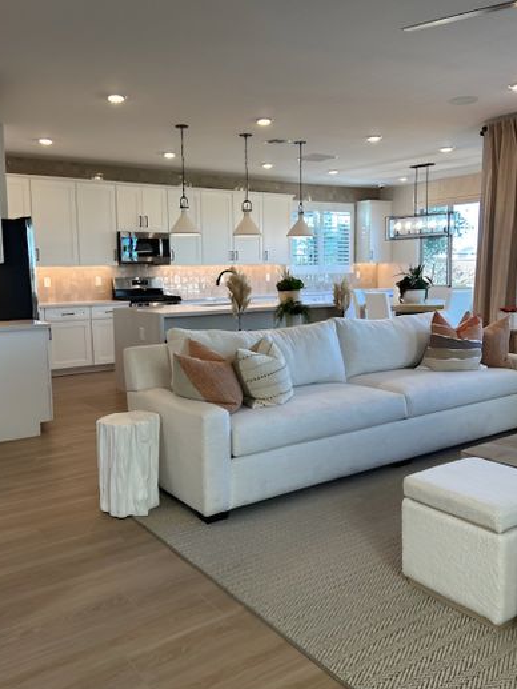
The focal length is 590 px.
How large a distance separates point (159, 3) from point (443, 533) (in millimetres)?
3044

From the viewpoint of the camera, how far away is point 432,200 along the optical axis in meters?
10.0

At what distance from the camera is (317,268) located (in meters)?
10.4

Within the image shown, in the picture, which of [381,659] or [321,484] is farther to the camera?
[321,484]

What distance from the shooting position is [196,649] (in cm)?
211

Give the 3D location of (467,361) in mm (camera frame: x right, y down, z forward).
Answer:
(1559, 129, 4454)

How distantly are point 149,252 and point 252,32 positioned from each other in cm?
493

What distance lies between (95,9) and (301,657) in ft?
11.1

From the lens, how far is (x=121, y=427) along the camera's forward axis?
312cm

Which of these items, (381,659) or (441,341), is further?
(441,341)

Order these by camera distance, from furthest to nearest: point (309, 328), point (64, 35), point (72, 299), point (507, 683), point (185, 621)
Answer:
point (72, 299)
point (309, 328)
point (64, 35)
point (185, 621)
point (507, 683)

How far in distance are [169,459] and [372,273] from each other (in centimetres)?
856

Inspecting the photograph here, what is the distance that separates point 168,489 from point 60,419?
94.5 inches

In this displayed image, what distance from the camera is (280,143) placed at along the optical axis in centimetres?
694

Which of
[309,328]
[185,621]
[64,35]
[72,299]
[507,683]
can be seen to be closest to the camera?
[507,683]

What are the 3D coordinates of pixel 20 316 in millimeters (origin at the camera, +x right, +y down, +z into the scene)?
(-2237, -263, 5494)

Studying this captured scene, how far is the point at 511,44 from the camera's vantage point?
400cm

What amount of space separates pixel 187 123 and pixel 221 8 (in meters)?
2.63

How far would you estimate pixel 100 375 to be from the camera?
7.70 meters

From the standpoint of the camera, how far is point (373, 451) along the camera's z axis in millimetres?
3740

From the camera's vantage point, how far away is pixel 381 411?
374 centimetres

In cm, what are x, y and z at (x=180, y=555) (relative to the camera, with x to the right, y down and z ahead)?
(-37, 100, 280)

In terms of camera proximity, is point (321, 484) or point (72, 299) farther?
point (72, 299)
